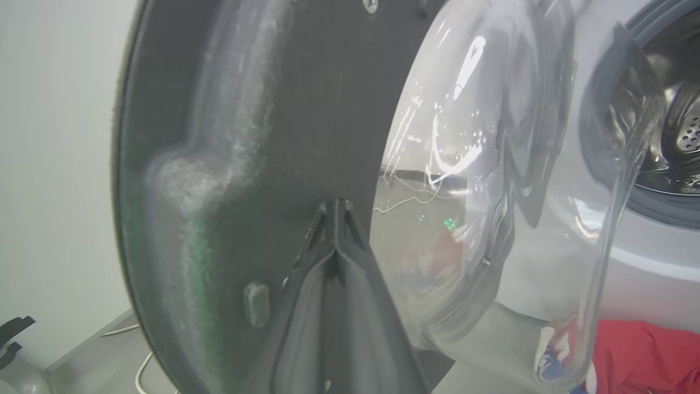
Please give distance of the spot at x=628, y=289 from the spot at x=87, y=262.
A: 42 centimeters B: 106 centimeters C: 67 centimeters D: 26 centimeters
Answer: B: 106 centimeters
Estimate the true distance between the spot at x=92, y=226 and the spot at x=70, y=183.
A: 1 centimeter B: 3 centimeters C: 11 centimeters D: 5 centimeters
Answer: C: 11 centimeters
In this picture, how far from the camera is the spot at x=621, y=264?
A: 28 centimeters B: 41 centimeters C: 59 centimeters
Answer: B: 41 centimeters
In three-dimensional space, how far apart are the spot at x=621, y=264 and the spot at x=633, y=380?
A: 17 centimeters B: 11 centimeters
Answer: A: 17 centimeters
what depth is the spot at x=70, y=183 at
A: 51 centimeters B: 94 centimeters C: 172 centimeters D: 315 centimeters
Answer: A: 51 centimeters
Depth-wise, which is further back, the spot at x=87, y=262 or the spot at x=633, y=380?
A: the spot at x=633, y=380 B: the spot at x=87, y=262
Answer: B: the spot at x=87, y=262
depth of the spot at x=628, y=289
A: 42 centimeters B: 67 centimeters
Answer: A: 42 centimeters
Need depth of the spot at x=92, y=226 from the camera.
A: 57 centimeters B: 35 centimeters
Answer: A: 57 centimeters
